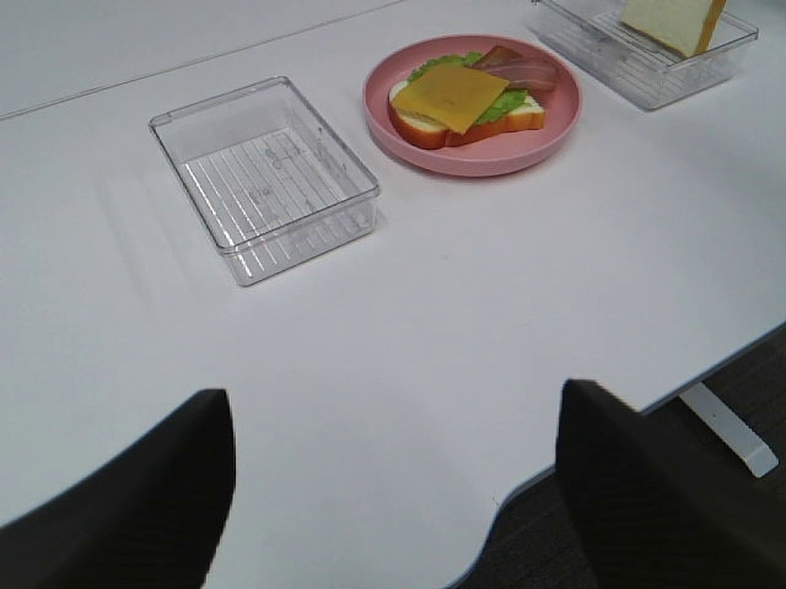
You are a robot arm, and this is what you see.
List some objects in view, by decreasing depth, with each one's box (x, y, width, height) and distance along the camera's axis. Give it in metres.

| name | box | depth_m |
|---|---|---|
| green lettuce leaf | [408, 52, 75, 30] | 0.626 |
| bacon slice | [472, 45, 86, 46] | 0.601 |
| green lettuce leaf | [474, 90, 54, 35] | 0.577 |
| yellow cheese slice | [392, 64, 116, 70] | 0.576 |
| pink plate | [364, 34, 218, 143] | 0.563 |
| bread slice | [388, 81, 157, 69] | 0.559 |

